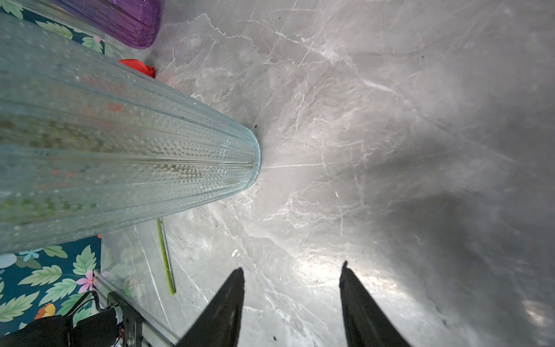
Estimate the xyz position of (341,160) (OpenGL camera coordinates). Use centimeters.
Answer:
(3.8, 0.5, -14.5)

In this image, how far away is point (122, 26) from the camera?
339 mm

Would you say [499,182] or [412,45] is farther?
[412,45]

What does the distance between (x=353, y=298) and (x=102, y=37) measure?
99.6cm

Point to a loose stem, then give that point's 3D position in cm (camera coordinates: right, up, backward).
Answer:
[165, 255], at (-19.9, -13.1, -30.9)

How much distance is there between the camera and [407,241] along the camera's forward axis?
0.119 meters

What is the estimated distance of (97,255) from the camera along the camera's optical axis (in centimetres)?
61.1

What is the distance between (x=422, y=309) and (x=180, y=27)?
430 mm

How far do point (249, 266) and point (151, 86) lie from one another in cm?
16.8

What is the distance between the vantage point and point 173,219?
0.304 meters

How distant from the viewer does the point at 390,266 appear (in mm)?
124

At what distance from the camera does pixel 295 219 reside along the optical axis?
0.550 ft

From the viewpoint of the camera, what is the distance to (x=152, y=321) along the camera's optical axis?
0.333 meters

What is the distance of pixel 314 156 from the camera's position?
0.159 metres

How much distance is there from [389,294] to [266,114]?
165 millimetres

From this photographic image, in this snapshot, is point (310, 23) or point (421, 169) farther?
point (310, 23)

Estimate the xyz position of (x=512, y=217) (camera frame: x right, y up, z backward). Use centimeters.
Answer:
(10.7, -2.3, -9.3)

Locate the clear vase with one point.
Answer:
(120, 151)

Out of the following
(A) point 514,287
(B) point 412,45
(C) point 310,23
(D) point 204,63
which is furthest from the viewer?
(D) point 204,63
